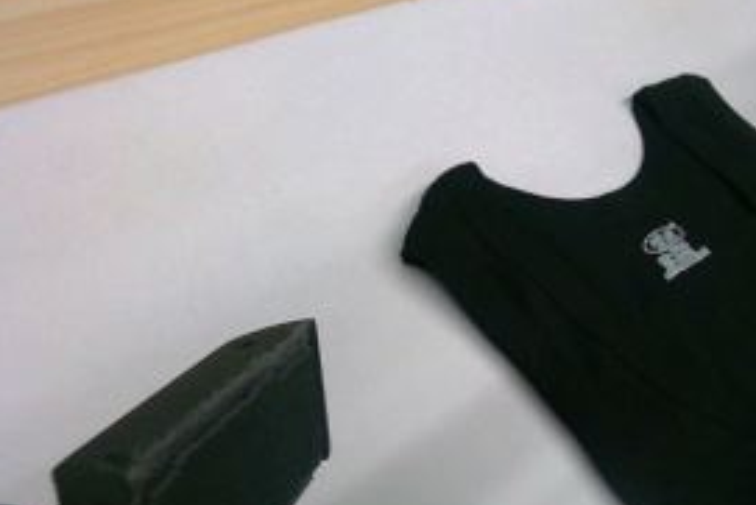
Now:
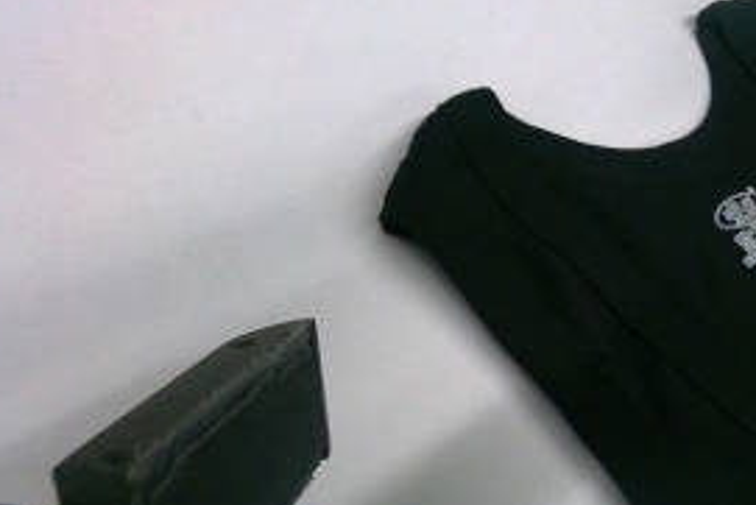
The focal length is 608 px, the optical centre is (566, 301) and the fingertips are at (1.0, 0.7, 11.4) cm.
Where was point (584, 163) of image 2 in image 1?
[545, 211]
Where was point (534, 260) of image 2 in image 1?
[509, 281]
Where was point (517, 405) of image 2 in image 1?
[503, 385]
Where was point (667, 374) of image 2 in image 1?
[607, 358]
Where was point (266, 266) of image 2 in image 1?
[323, 290]
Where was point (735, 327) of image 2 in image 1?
[657, 323]
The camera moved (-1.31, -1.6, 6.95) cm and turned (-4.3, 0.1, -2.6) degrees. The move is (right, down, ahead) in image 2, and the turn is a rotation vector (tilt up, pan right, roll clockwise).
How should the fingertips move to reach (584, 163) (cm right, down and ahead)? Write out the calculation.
Same point in image 1: (545, 211)
Lens distortion: small
Without the rotation = (545, 211) rotated by (4.3, -0.1, 2.6) degrees = (549, 163)
Parallax in x = 549 - 584 = -35 px
Pixels from centre = 549 - 566 = -17 px
Depth = (focal length * move right - pixels from centre * move ahead) / parallax = (608 * (-1.31) - (-17) * 6.95) / (-35) = (-796.48 - (-118.15)) / (-35) = -678.33 / (-35) = 19.4 cm
Right of the camera = (x - centre x) * depth / focal length = (584 - 566) * 19.4 / 608 = 0.6 cm
Down from the camera = (y - centre y) * depth / focal length = (163 - 301) * 19.4 / 608 = -4.4 cm
Offset = (right, down, depth) - fingertips = (0.6, -4.4, 19.4) - (1.0, 0.7, 11.4) = (-0.4, -5.1, 8.0) cm
If I closed now, would that point be between the fingertips? no
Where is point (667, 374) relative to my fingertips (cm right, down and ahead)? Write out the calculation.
Same point in image 1: (607, 358)
Lens distortion: small
Without the rotation = (607, 358) rotated by (4.3, -0.1, 2.6) degrees = (604, 314)
Parallax in x = 604 - 667 = -63 px
Pixels from centre = 604 - 566 = 38 px
Depth = (focal length * move right - pixels from centre * move ahead) / parallax = (608 * (-1.31) - 38 * 6.95) / (-63) = (-796.48 - 264.1) / (-63) = -1060.58 / (-63) = 16.8 cm
Right of the camera = (x - centre x) * depth / focal length = (667 - 566) * 16.8 / 608 = 2.8 cm
Down from the camera = (y - centre y) * depth / focal length = (374 - 301) * 16.8 / 608 = 2.0 cm
Offset = (right, down, depth) - fingertips = (2.8, 2.0, 16.8) - (1.0, 0.7, 11.4) = (1.8, 1.3, 5.4) cm
If I closed now, would that point be between the fingertips? no
